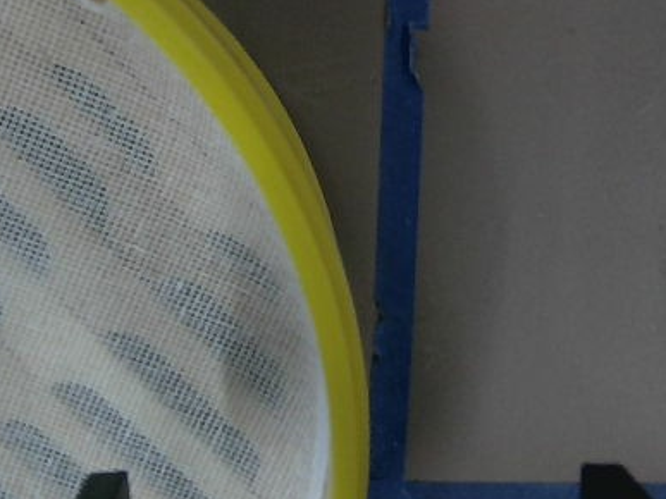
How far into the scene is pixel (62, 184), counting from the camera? 16.2 cm.
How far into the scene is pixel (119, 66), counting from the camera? 15.6 cm.
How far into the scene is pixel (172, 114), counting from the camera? 15.7 cm.
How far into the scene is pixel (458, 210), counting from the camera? 19.4 cm.
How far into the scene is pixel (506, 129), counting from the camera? 19.0 cm.
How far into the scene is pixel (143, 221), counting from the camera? 16.6 cm.
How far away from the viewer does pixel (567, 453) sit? 21.2 cm.
